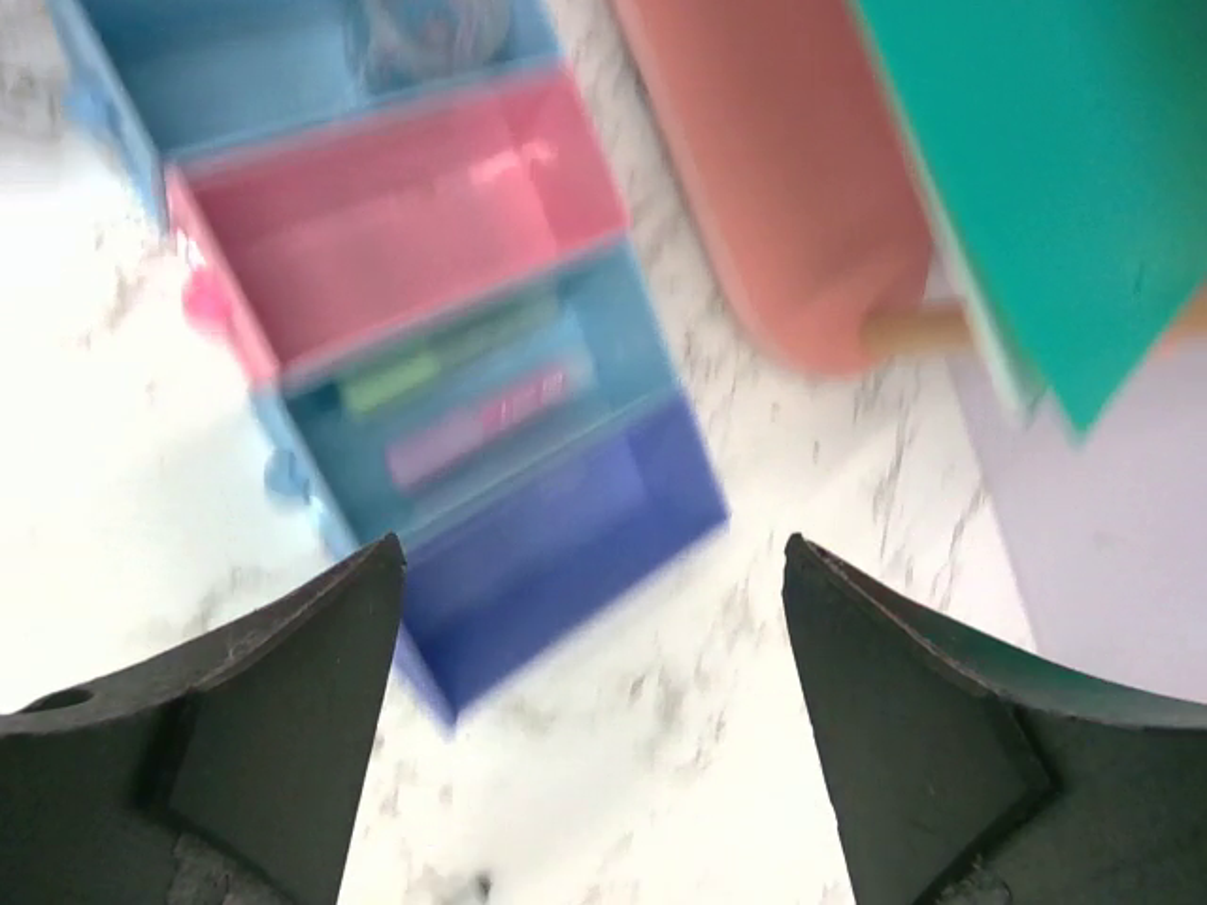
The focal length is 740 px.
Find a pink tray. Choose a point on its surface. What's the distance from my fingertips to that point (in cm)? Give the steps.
Where the fingertips would meet: at (590, 557), depth ≈ 14.9 cm
Pink tray: at (406, 215), depth ≈ 34.6 cm
Ahead = object depth − fingertip depth = 34.6 − 14.9 = 19.7 cm
Right of the fingertips ≈ -8.9 cm
Down from the fingertips ≈ -13.3 cm
Straight-line distance = √(ahead² + right² + down²) = √(19.7² + (-8.9)² + (-13.3)²) = 25.4 cm
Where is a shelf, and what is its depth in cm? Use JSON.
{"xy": [755, 170], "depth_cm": 41.9}
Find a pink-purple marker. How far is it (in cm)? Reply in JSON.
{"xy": [481, 425], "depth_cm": 35.2}
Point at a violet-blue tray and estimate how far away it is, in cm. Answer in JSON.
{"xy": [568, 530], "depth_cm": 39.7}
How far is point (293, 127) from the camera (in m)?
0.320
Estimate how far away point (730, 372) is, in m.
0.453
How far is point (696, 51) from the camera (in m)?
0.395
